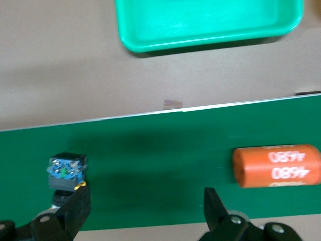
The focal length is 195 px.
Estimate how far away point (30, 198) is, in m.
0.264
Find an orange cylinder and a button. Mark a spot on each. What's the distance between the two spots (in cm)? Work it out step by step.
Orange cylinder: at (277, 166), depth ~ 21.0 cm
Button: at (66, 174), depth ~ 22.9 cm
Offset in the image plane ~ 23.9 cm
Depth offset = 22.9 - 21.0 = 1.9 cm
Total distance = sqrt(offset in the image plane**2 + depth offset**2) = sqrt(23.9**2 + 1.9**2) = 24.0 cm
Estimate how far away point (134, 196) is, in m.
0.254
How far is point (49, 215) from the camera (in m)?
0.110
